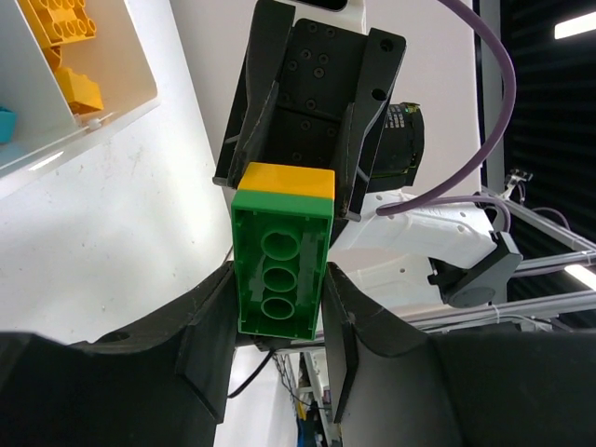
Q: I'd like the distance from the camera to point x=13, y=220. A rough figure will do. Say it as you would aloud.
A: Twenty-five centimetres
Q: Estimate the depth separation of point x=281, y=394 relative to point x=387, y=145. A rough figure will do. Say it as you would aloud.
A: Sixty-seven centimetres
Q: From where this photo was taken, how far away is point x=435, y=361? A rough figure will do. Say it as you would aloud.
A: Four centimetres
